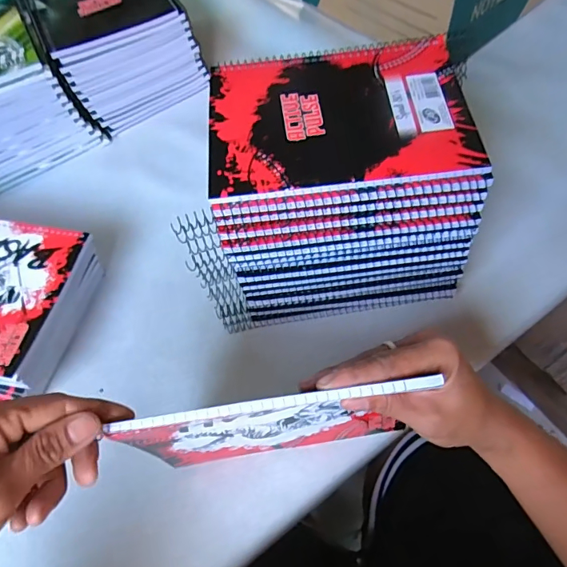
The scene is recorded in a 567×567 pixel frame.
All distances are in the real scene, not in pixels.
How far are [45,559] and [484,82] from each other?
0.68 m

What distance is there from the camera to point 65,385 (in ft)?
1.39

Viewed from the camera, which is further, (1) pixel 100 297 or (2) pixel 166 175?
(2) pixel 166 175

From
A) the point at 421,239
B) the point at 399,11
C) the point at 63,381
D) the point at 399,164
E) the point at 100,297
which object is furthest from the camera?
the point at 399,11

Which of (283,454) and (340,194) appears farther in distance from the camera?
(283,454)

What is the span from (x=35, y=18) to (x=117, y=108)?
0.406 ft

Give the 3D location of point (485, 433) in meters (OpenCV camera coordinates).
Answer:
(0.130, 0.097, 0.289)

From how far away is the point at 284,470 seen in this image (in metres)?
0.37

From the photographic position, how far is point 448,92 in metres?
0.35

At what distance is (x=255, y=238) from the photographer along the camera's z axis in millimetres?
344

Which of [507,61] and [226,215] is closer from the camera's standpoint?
[226,215]

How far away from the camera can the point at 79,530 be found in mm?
363

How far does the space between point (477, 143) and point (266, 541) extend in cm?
33.9

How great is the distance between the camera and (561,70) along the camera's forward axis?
22.57 inches

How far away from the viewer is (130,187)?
566mm

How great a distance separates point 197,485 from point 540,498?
253 millimetres

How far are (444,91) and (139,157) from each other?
1.242ft

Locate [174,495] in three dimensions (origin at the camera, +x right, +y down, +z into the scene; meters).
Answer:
(-0.089, 0.173, 0.372)

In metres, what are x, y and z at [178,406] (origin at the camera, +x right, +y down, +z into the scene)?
(-0.093, 0.110, 0.408)

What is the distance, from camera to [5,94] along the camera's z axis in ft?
1.62

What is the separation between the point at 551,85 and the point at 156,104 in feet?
1.64

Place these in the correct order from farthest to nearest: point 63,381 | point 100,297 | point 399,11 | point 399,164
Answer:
1. point 399,11
2. point 100,297
3. point 63,381
4. point 399,164

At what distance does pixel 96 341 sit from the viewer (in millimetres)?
445
